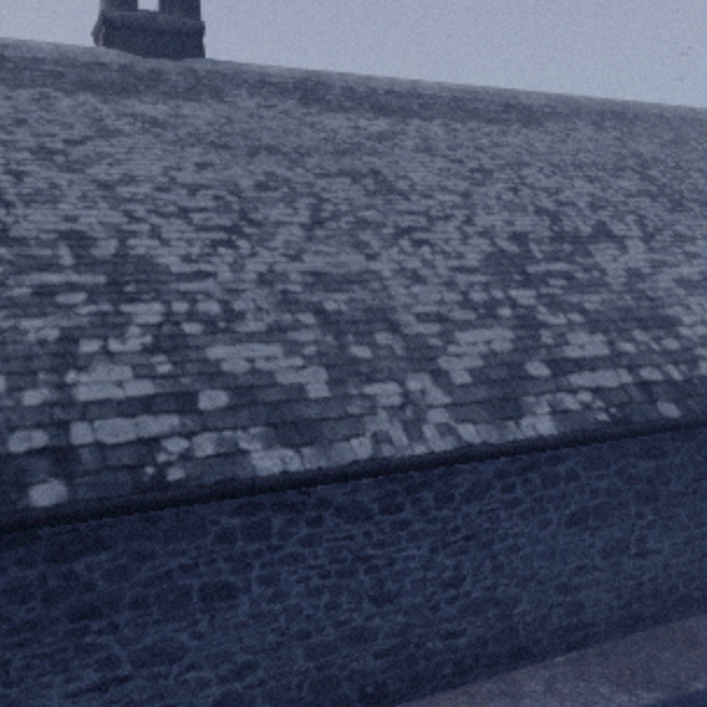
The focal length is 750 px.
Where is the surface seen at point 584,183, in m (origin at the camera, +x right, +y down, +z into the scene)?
(4.67, -3.47, 14.52)

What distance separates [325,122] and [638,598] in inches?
375

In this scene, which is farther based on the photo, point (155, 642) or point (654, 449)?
point (654, 449)

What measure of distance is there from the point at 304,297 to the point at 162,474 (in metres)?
3.35

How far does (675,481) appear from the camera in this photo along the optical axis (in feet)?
34.9

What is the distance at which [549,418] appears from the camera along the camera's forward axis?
9.70 m

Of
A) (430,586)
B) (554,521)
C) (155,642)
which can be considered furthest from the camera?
(554,521)

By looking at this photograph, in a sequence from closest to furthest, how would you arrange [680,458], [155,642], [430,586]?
[155,642]
[430,586]
[680,458]

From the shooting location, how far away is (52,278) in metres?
9.20

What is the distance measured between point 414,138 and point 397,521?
811 centimetres

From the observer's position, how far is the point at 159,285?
31.5 feet

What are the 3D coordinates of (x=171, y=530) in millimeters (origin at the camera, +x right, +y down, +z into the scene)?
(-1822, 1743, 7908)

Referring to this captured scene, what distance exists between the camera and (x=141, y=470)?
7764 millimetres

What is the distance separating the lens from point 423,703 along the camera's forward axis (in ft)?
30.1

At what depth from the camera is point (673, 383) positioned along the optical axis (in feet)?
35.5

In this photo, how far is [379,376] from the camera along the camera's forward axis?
9.47 metres

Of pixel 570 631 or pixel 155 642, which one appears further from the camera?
pixel 570 631

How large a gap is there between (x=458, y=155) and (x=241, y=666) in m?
9.74

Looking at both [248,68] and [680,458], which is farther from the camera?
[248,68]

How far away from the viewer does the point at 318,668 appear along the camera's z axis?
871 centimetres

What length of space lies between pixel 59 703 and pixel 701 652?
771cm

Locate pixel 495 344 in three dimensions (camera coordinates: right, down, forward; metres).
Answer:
(2.02, -0.18, 10.43)

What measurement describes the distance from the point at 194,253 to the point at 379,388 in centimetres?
320
